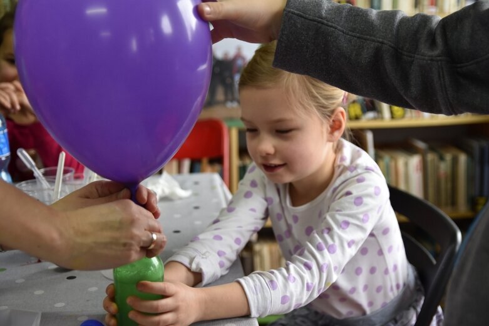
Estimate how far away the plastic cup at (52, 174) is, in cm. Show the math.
Edge pixels: (40, 172), (74, 171)
Real span ≈ 7.1 cm
Span in the image = √((74 - 40)² + (172 - 171)²) = 34 px
Focal length ≈ 490 px
Depth = focal length · real span / span in the image = 490 · 7.1 / 34 = 102.3 cm
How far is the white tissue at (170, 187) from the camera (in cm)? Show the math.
Edge pixels: (143, 183), (192, 193)
Real span ≈ 12.6 cm
Span in the image = √((192 - 143)² + (193 - 183)²) = 50 px
Depth = focal length · real span / span in the image = 490 · 12.6 / 50 = 123.5 cm
